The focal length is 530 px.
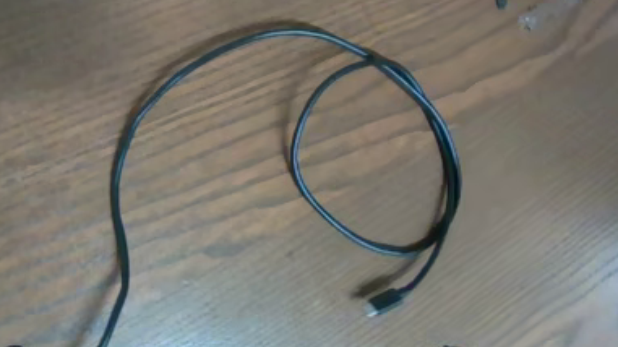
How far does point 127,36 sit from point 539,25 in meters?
0.33

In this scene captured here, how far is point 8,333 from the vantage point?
25.7cm

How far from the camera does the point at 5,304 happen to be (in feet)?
0.85

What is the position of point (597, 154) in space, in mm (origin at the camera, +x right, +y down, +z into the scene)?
(232, -14, 464)

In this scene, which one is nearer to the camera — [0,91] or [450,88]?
[0,91]

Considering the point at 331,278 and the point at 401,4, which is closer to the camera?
the point at 331,278

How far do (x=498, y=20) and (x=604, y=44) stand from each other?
11.3cm

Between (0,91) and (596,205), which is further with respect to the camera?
(596,205)

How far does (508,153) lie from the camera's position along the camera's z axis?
42.3 cm

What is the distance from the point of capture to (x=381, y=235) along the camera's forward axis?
1.198ft

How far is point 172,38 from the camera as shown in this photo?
0.32 meters

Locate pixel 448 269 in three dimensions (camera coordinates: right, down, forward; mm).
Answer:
(96, 68, 386)

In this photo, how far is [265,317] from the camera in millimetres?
322

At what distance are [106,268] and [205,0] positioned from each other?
0.18 meters

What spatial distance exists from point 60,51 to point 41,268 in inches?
4.86

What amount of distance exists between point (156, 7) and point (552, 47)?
319mm

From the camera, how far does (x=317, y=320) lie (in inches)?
13.24

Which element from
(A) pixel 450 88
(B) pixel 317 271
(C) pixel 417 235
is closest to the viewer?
(B) pixel 317 271

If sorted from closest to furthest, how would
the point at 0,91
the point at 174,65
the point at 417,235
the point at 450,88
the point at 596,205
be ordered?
the point at 0,91
the point at 174,65
the point at 417,235
the point at 450,88
the point at 596,205

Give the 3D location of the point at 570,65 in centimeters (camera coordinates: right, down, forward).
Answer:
(21.0, -8.7, 46.3)

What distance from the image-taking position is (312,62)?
35.8 cm

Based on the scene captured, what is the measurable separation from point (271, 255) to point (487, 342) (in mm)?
178

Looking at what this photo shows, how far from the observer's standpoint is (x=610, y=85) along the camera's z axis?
0.48m
